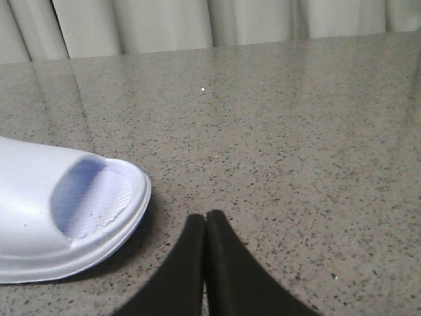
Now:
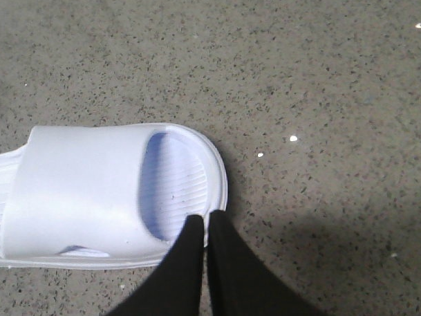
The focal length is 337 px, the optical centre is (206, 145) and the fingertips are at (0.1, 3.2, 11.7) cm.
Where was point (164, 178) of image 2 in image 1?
[89, 201]
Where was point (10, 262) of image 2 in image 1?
out of view
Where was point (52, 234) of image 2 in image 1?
out of view
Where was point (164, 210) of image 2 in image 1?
[78, 225]
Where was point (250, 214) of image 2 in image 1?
[166, 243]
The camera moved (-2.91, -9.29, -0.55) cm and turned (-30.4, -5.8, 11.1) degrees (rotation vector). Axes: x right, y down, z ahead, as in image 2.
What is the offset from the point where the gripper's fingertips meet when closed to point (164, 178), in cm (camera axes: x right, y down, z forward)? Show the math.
Match in image 1: (89, 201)
Lens distortion: small
With the camera's turn undone = (89, 201) rotated by (30.4, 5.8, -11.1) degrees = (118, 37)
Parallax in y = 37 - 178 = -141 px
Pixels from centre = 37 - 145 = -108 px
Depth = (focal length · move down - pixels from centre · move ahead) / parallax = (337 · (-9.29) - (-108) · (-0.55)) / (-141) = (-3130.73 - 59.4) / (-141) = -3190.13 / (-141) = 22.6 cm
Right of the camera = (x - centre x) · depth / focal length = (164 - 206) · 22.6 / 337 = -2.8 cm
Down from the camera = (y - centre y) · depth / focal length = (178 - 145) · 22.6 / 337 = 2.2 cm
Offset = (right, down, depth) - fingertips = (-2.8, 2.2, 22.6) - (0.1, 3.2, 11.7) = (-2.9, -1.0, 10.9) cm
If I closed now, would that point be between the fingertips? no
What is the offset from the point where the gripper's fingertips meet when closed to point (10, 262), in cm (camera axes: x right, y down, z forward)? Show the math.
Match in image 1: out of view, so can't triangulate
Estimated depth ≈ 23.3 cm
Right of the camera ≈ -13.4 cm
Down from the camera ≈ 8.0 cm
Offset = (right, down, depth) - fingertips = (-13.4, 8.0, 23.3) - (0.1, 3.2, 11.7) = (-13.5, 4.8, 11.6) cm
If I closed now, would that point be between the fingertips? no
